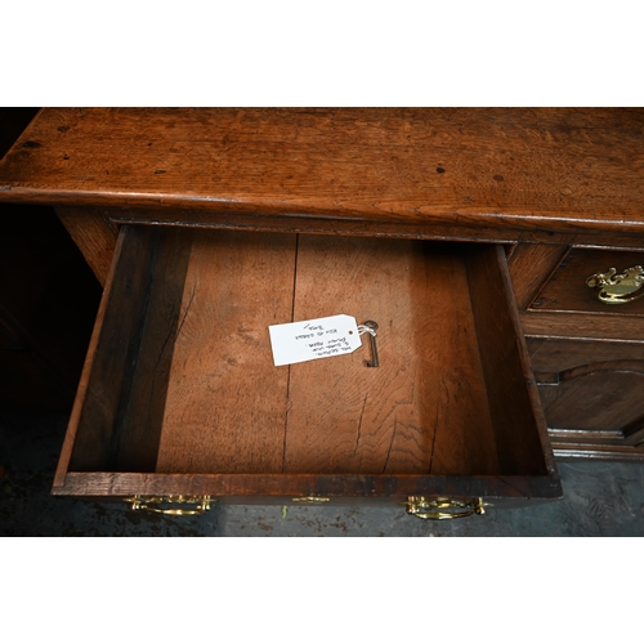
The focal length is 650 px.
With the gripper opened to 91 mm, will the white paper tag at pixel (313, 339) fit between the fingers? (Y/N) Y
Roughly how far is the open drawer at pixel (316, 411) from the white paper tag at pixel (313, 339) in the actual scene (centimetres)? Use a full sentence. The distance from the open drawer at pixel (316, 411) to the white paper tag at pixel (313, 339) is 10.1 cm.
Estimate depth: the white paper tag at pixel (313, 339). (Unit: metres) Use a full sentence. The range from the camera to the white paper tag at pixel (313, 339) is 0.836 m.
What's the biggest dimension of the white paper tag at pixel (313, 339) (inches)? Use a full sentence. From one end to the other, the white paper tag at pixel (313, 339) is roughly 4.5 in.
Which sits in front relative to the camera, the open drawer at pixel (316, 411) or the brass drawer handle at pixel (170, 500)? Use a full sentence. Depth-wise, of the open drawer at pixel (316, 411) and the brass drawer handle at pixel (170, 500), the nearer is the brass drawer handle.
